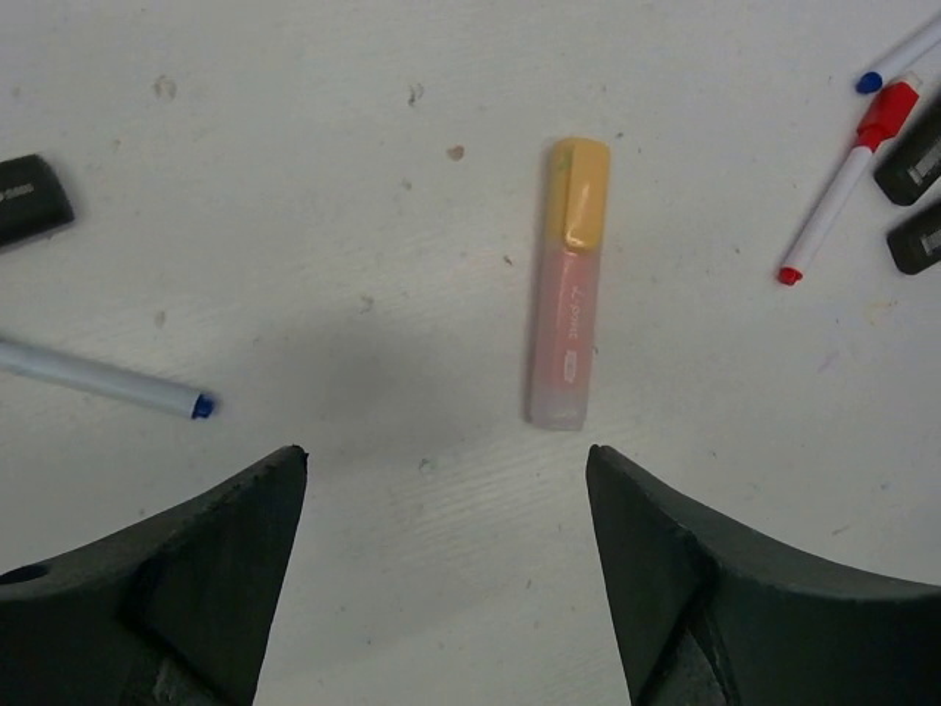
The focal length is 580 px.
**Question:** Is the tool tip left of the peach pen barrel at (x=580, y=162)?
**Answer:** yes

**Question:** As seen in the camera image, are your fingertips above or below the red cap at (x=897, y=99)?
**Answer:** below

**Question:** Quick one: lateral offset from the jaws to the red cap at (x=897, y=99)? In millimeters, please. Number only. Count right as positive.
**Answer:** 199

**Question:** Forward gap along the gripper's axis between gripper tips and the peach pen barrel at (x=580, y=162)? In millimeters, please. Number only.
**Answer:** 123

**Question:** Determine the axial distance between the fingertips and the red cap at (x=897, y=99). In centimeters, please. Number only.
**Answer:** 17.7

